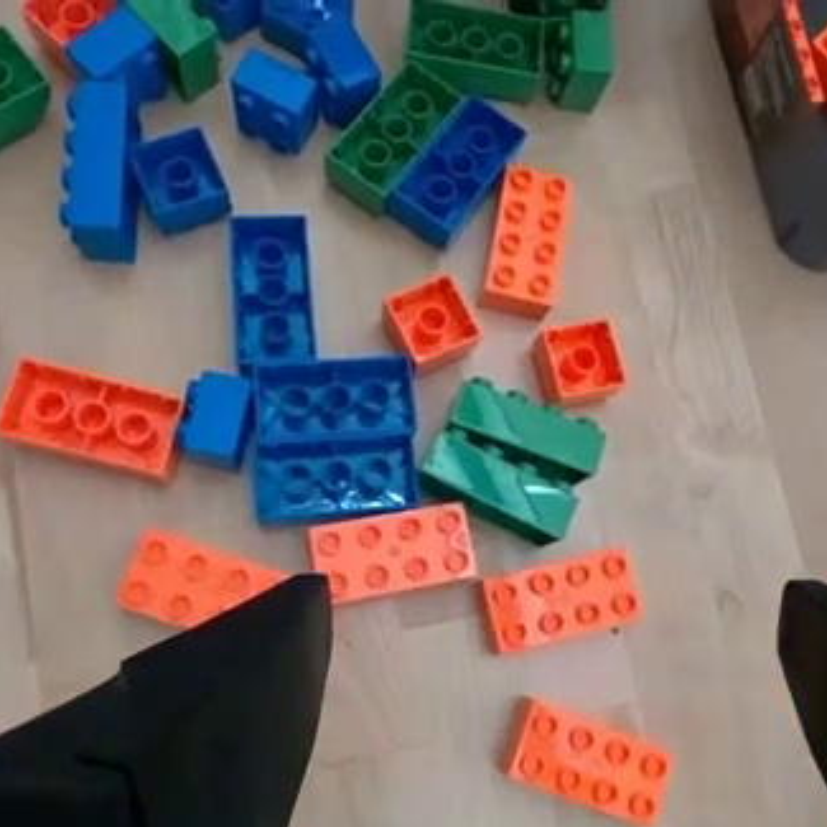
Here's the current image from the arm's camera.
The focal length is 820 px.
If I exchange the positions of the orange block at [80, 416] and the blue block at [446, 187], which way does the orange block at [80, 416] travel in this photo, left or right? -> Right.
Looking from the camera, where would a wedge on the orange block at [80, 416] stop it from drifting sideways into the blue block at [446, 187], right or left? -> Right.
